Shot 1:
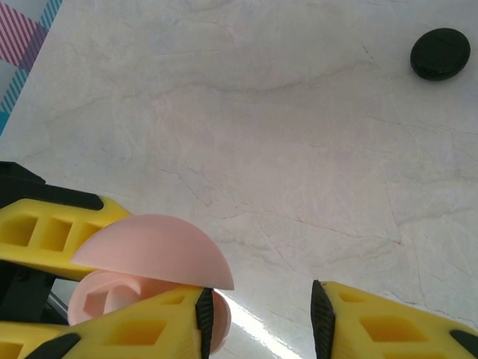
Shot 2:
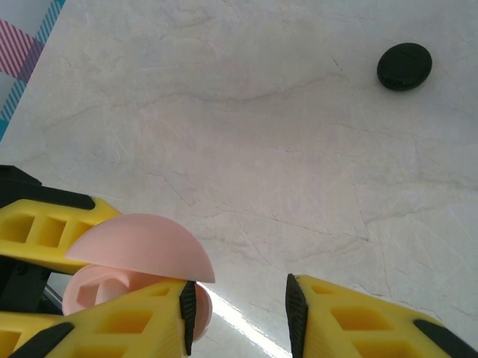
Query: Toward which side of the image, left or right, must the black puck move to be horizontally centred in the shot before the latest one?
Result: Left.
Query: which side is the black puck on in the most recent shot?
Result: Right.
